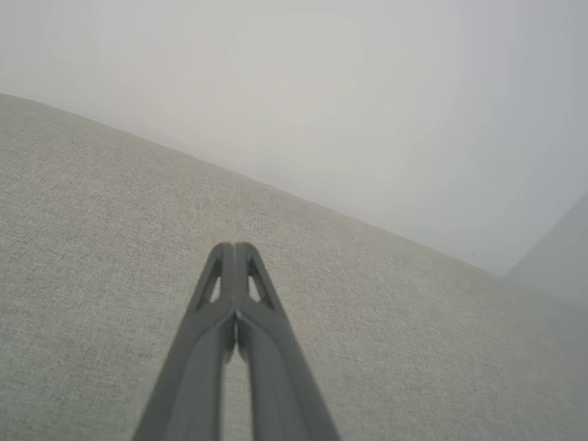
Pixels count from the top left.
**Question:** Figure out whether the surface at (428, 181) or the surface at (49, 323) is nearer the camera. Answer in a sentence.
**Answer:** It's the surface at (49, 323).

**Question:** Determine the distance from the surface at (147, 371) to the surface at (49, 323). Tell me briefly.
**Answer:** Roughly 59 millimeters.

**Question:** How far does the camera sit from the surface at (510, 72)? Tell me briefly.
**Answer:** Roughly 591 millimeters.

